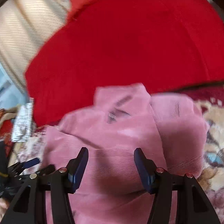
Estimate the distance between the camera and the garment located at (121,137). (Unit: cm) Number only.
17.8
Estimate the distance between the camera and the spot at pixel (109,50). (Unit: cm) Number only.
33.7
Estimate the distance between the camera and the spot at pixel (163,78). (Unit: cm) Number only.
28.1
